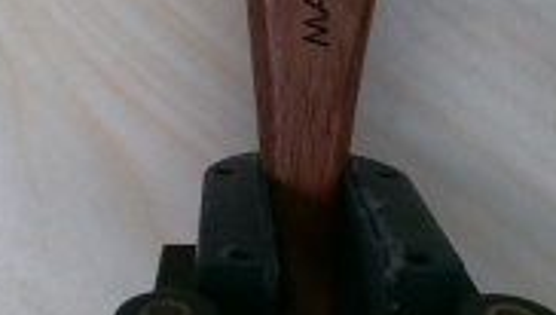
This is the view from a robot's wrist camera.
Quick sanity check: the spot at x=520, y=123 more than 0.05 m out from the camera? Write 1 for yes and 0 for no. 1
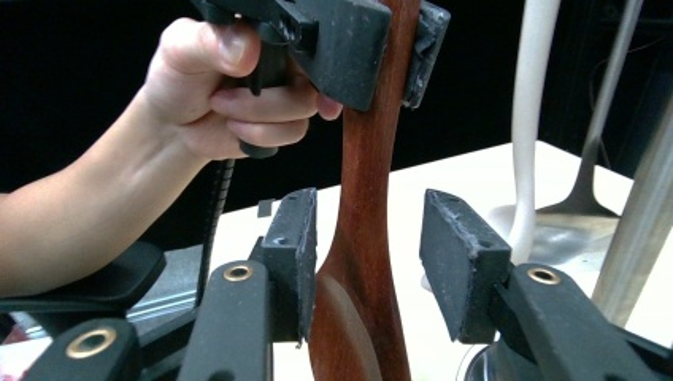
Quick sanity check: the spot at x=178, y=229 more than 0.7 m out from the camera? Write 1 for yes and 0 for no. 1
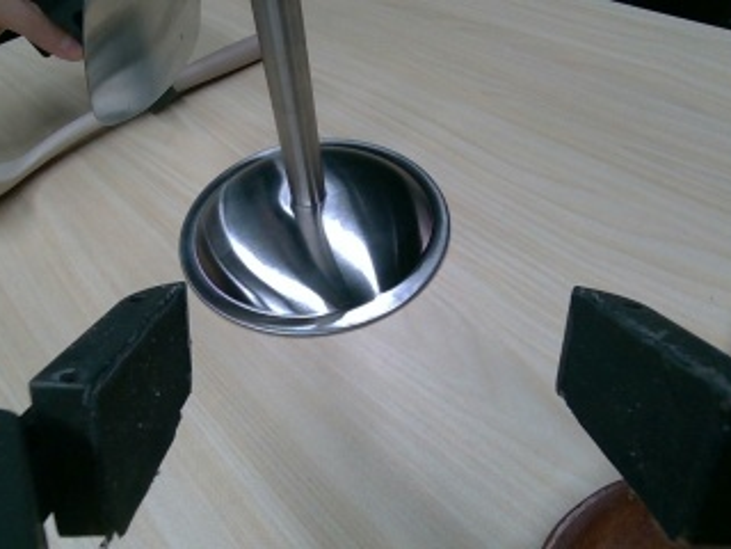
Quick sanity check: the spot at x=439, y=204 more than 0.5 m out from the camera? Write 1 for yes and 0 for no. 0
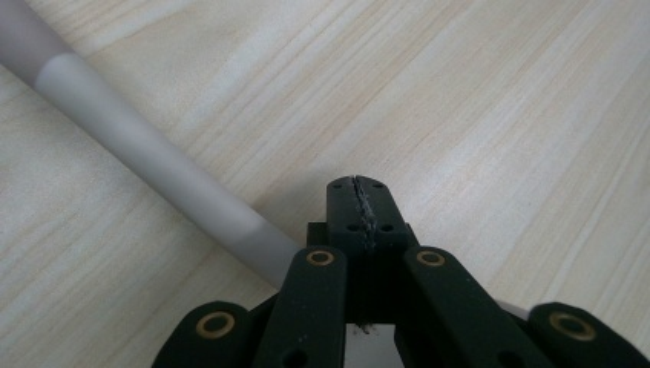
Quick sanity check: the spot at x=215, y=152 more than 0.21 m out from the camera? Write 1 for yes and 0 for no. 0
